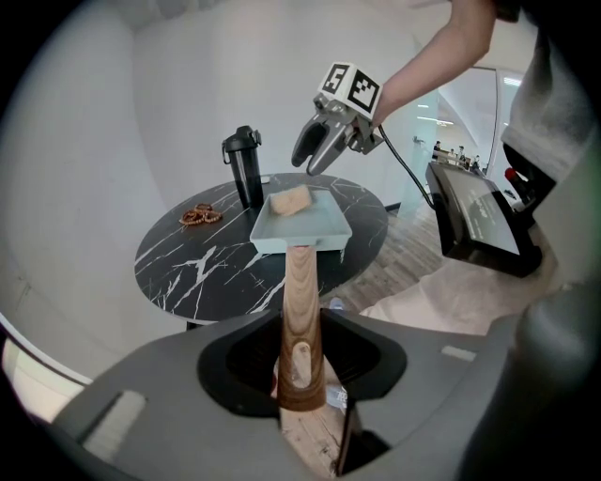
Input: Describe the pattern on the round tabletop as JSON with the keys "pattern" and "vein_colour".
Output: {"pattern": "marbled", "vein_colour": "white"}
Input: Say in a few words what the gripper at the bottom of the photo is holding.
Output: a wood-grain handle
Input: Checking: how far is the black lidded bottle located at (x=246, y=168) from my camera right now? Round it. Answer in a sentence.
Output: The distance between the lens and the black lidded bottle located at (x=246, y=168) is 33 cm.
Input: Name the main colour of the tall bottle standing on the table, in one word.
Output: black
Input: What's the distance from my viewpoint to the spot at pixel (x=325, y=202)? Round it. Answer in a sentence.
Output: The camera is separated from the spot at pixel (x=325, y=202) by 36 cm.
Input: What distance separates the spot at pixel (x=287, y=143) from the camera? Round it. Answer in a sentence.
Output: From the viewpoint of this photo, the spot at pixel (x=287, y=143) is 85 cm away.
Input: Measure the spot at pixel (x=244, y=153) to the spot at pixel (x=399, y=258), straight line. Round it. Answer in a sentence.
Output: The 3D distance between the spot at pixel (x=244, y=153) and the spot at pixel (x=399, y=258) comes to 135 cm.
